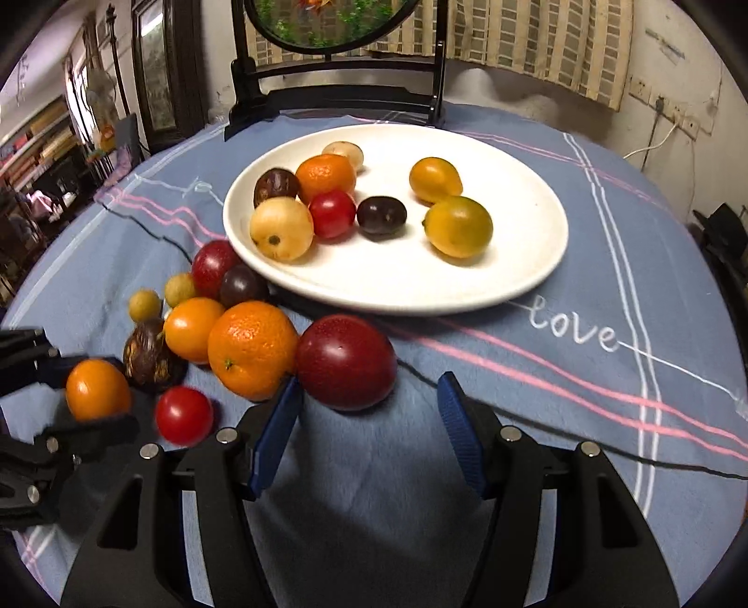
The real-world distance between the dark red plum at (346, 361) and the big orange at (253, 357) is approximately 1.5 in.
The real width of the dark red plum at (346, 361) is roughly 1.6 in.
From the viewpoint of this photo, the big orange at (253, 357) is 4.2 in away.
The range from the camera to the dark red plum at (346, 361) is 4.0 in.
